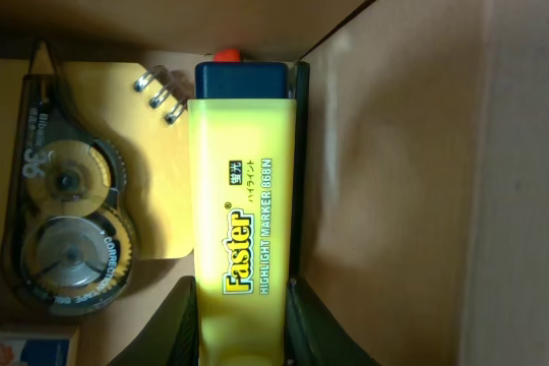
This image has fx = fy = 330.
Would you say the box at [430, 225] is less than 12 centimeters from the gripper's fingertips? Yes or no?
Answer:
Yes
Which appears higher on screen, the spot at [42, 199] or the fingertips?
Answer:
The spot at [42, 199]
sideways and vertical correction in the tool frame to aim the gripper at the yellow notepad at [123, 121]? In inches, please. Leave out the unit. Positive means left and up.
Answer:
+1.8, +1.5
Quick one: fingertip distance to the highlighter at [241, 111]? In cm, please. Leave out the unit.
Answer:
5.5
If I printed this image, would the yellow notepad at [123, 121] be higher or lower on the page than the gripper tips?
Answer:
Higher
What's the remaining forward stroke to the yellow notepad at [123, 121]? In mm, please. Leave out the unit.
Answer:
55
